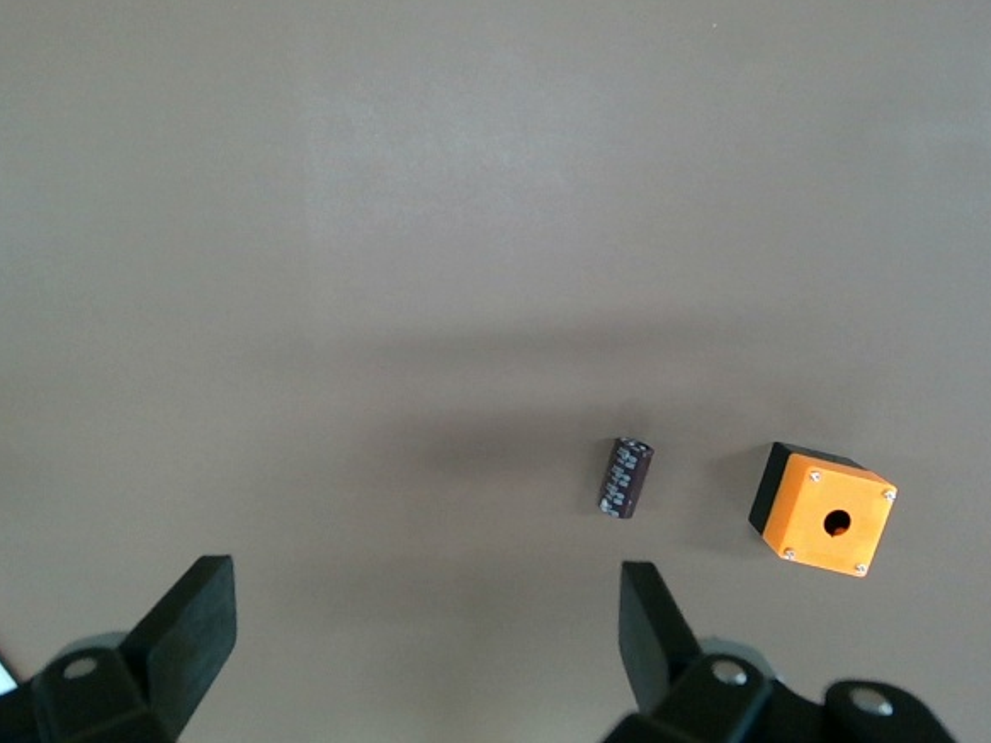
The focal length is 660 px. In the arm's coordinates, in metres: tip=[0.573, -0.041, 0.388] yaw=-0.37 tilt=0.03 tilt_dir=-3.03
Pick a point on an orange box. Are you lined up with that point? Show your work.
Orange box: at (823, 512)
Where the gripper would land: (473, 347)
Offset right in the image ≈ 0.269 m
Offset up in the image ≈ -0.122 m
Image right, in the arm's axes = (cos(yaw), sin(yaw)) = (cos(-0.37), sin(-0.37)) = (0.932, -0.362)
Image up, in the arm's axes = (-sin(yaw), cos(yaw)) = (0.362, 0.932)
Move = offset right * image right + offset up * image up = 0.269 * (0.932, -0.362) + (-0.122) * (0.362, 0.932) = (0.207, -0.211) m
Target = tip + move = (0.573, -0.041) + (0.207, -0.211) = (0.780, -0.252) m
Length of the move = sqrt(0.207^2 + (-0.211)^2) = 0.296 m
Lined up (within 0.02 m)? 0.296 >= 0.02, so no
